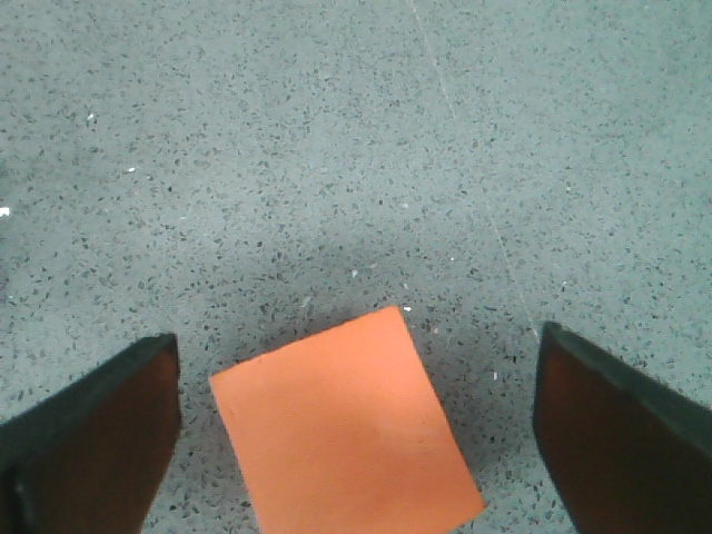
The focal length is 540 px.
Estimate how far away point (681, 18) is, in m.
0.338
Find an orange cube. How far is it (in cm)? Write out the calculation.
Pixel: (346, 435)
Endpoints: (246, 485), (443, 409)
Apparent size = √((443 − 246)² + (485 − 409)²) = 211 px
Physical size ≈ 5.8 cm
Distance = focal length × physical size ÷ apparent size = 540 × 5.8 ÷ 211 = 14.8 cm
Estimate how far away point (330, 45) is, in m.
0.286
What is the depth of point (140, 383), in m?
0.090
